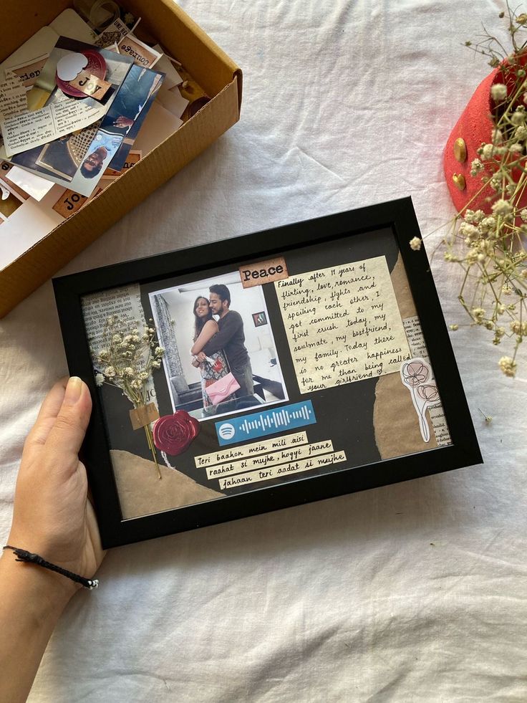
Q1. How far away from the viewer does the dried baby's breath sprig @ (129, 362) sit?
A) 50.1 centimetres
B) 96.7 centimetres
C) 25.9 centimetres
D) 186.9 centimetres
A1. A) 50.1 centimetres

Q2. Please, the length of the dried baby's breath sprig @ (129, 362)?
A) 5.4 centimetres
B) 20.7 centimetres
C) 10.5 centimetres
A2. C) 10.5 centimetres

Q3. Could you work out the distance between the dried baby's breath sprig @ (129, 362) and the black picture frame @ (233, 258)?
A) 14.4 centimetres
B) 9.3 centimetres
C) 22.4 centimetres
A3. B) 9.3 centimetres

